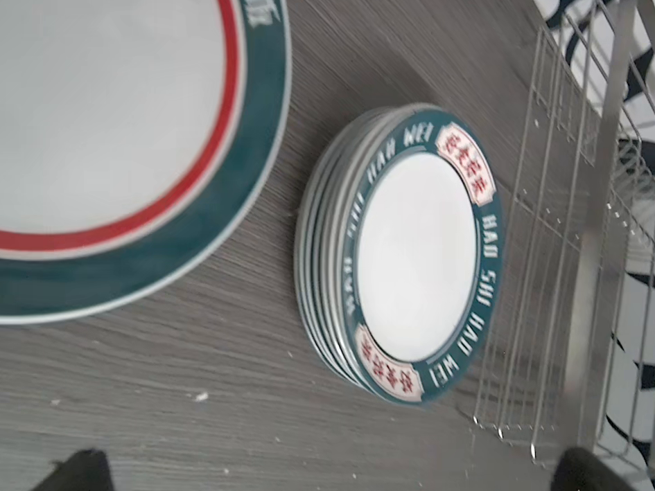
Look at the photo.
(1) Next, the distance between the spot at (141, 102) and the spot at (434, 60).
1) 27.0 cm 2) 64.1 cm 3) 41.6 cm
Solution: 1)
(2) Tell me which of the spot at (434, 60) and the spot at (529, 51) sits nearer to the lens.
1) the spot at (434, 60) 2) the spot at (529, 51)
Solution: 1)
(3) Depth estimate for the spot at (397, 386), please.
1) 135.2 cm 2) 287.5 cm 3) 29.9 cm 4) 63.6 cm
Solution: 3)
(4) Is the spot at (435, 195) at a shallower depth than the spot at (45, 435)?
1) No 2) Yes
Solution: 1)
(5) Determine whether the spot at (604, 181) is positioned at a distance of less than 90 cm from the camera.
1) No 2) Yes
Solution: 2)
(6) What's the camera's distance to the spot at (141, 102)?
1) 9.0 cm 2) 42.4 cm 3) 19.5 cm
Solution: 3)
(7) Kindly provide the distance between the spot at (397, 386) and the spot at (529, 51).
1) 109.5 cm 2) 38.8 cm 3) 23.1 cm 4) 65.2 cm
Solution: 2)
